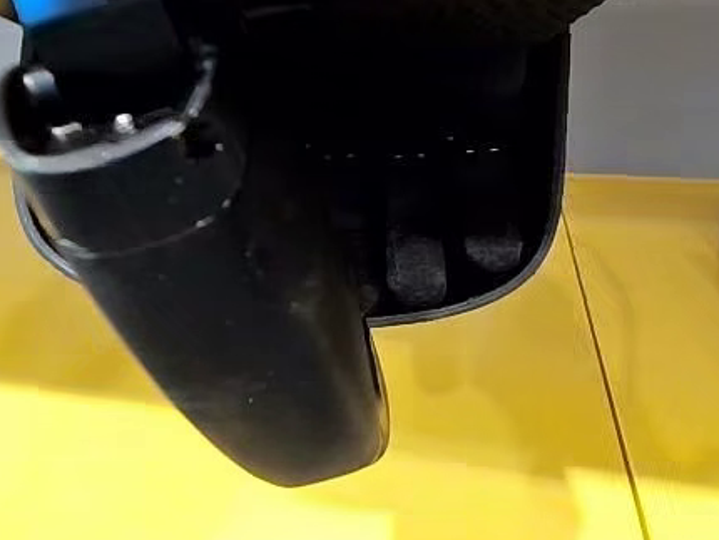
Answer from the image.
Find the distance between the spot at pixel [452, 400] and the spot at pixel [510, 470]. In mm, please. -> Approximately 50 millimeters
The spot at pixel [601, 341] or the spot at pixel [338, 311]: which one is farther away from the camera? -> The spot at pixel [601, 341]
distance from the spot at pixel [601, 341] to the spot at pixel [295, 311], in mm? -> Approximately 322 millimeters
